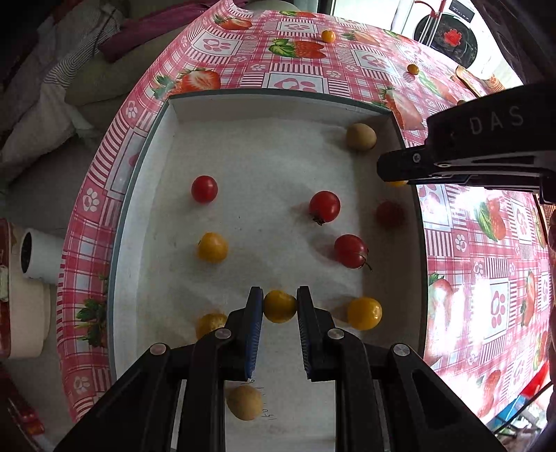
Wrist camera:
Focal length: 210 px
Not the pixel distance, the real one: how far is the white tray at pixel (167, 115) from the yellow tomato at pixel (279, 307) (cm)? Roughly is fine. -> 19 cm
Where along the depth axis is the yellow tomato at pixel (279, 307), counting from the camera (cm)? Roughly is fine. -> 11 cm
What is the depth value of the white tray at pixel (167, 115) (cm)? Roughly is fine. -> 15 cm
